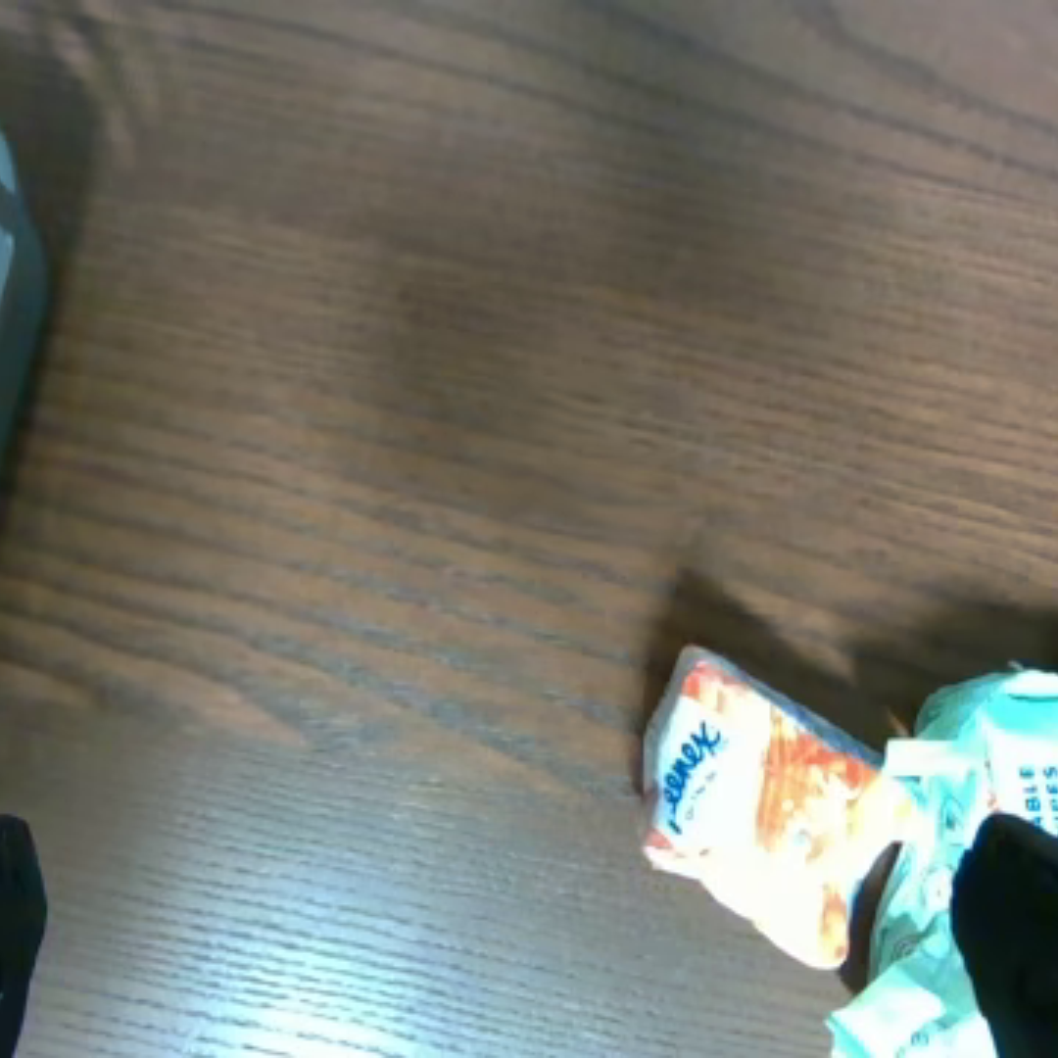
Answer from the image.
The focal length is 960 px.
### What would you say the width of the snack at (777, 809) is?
It's about 5.7 centimetres across.

